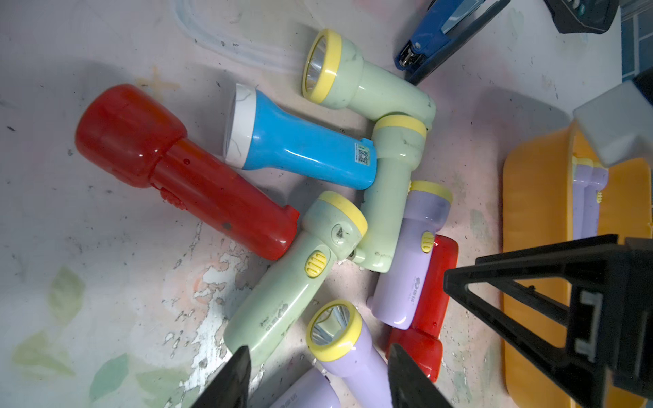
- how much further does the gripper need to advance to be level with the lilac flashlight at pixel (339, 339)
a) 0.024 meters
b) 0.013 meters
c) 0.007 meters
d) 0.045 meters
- d)
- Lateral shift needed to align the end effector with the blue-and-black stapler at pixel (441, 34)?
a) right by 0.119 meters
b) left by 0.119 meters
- a)
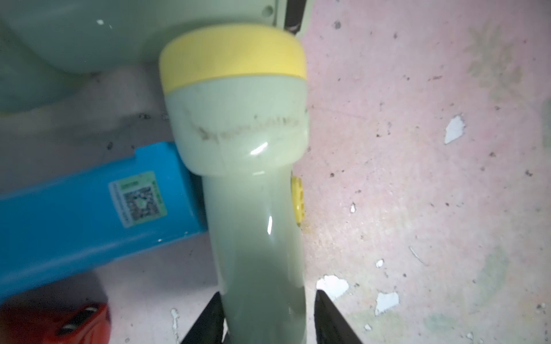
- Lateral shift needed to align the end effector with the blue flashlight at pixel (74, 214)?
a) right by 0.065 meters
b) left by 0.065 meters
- b)
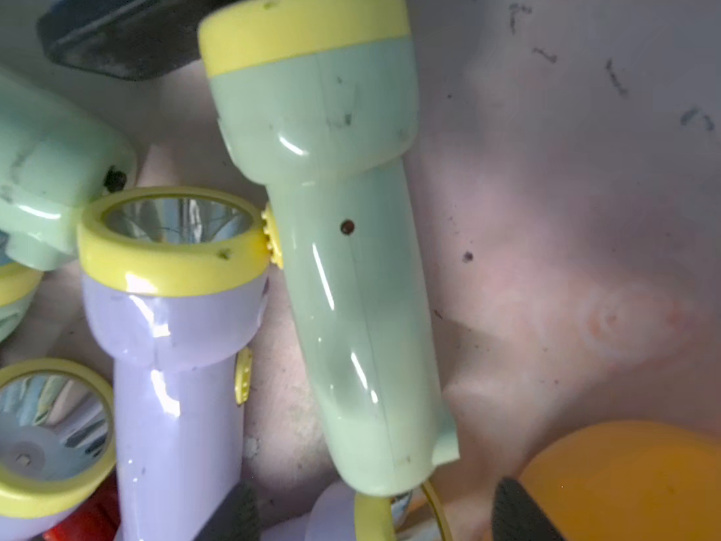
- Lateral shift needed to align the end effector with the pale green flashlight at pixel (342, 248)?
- Left by 0.005 meters
